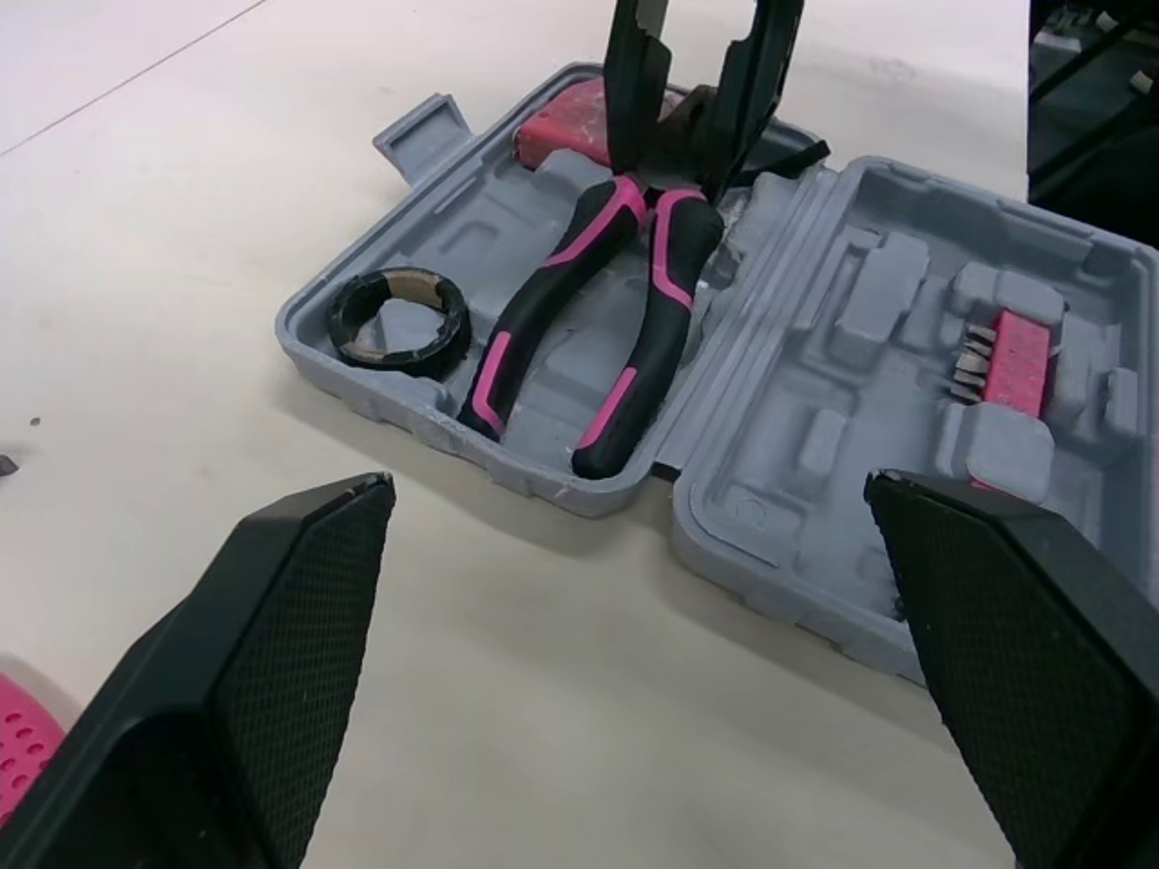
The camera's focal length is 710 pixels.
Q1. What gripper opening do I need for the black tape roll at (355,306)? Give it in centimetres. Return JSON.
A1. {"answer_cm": 4.3}

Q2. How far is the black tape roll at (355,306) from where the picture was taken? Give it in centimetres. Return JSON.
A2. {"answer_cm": 21.7}

